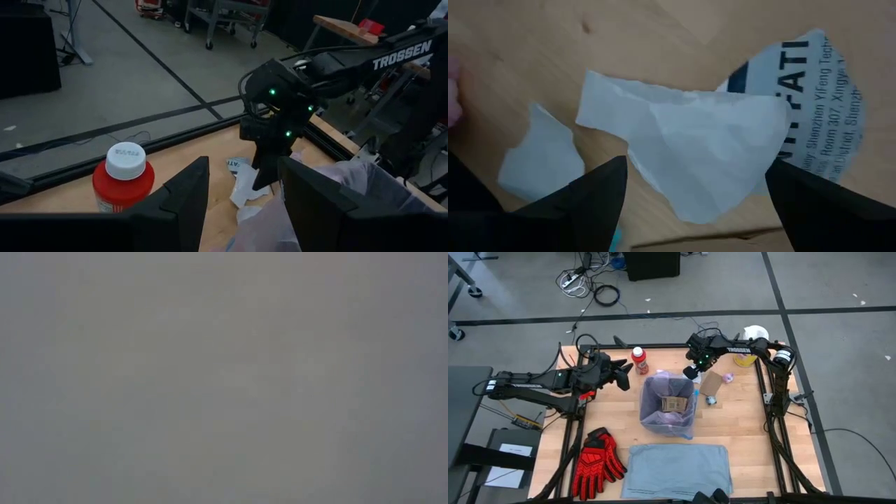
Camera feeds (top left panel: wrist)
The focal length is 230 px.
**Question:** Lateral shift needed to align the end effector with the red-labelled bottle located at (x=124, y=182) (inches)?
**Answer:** 4.7 in left

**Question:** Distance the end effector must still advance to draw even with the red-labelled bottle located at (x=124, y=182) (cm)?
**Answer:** 11.0 cm

